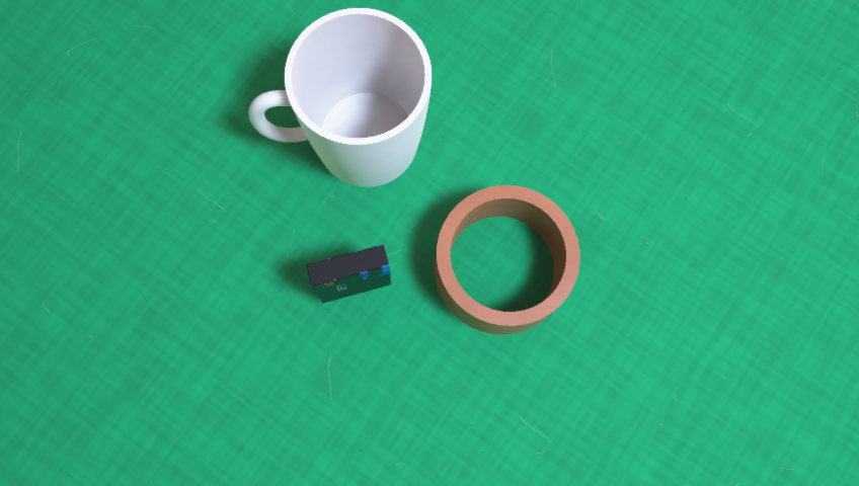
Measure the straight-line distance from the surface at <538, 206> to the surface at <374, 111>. 145 mm
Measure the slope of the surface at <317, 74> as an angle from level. 86 deg
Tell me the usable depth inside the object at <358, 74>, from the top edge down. 106 mm
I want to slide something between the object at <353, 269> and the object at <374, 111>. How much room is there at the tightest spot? 53 mm
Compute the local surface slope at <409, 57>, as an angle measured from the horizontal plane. 88 deg
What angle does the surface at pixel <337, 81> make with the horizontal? 85 deg
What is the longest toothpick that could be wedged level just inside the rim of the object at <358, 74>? 81 mm
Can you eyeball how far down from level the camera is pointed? 77 deg
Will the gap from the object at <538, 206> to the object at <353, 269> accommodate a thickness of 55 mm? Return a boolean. false
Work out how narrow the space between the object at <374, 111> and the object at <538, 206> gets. 47 mm
